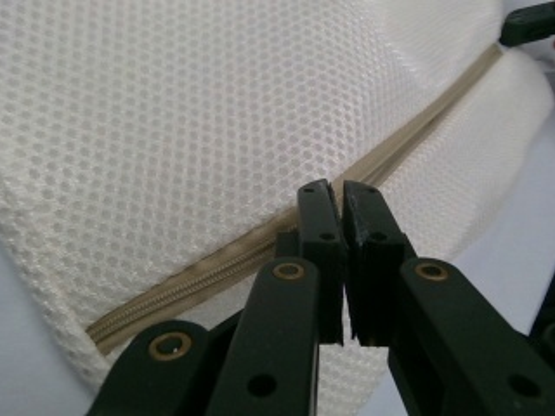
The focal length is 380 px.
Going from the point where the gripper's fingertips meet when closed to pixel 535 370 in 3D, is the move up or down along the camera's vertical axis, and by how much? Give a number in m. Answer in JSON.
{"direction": "down", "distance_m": 0.020}

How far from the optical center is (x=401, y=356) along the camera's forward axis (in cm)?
7.5

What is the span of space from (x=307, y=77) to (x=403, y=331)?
140mm

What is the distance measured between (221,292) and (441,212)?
0.142 meters

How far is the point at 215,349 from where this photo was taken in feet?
0.210

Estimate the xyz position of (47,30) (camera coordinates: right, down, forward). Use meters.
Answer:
(-0.081, -0.063, 0.138)

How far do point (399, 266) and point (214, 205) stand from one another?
0.258 feet

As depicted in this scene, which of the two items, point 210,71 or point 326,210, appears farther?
point 210,71

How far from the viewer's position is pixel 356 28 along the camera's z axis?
0.209 meters

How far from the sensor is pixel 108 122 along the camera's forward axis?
139 millimetres

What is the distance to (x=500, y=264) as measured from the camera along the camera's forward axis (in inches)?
9.59

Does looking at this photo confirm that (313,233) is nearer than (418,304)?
No

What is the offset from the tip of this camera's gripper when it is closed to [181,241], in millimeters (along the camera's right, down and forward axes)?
(-50, 10, 23)

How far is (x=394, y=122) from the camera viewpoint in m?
0.206

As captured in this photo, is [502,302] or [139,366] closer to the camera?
[139,366]

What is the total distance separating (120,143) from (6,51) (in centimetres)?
4.5

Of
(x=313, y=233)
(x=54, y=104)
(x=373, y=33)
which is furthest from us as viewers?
(x=373, y=33)

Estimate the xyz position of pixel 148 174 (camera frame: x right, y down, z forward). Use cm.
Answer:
(-4.5, -1.2, 13.6)

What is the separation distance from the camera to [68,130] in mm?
133

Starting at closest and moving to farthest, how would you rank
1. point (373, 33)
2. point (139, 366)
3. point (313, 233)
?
point (139, 366) < point (313, 233) < point (373, 33)

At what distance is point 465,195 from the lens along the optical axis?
0.229m

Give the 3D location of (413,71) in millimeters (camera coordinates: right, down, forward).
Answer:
(85, -85, 229)

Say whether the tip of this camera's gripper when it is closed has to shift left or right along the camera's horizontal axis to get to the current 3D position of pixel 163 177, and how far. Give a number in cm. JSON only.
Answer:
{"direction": "left", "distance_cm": 5.6}

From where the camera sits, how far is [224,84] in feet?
0.537

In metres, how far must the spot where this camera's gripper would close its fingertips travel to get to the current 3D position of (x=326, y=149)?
0.071

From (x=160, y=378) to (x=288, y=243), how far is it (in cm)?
5.1
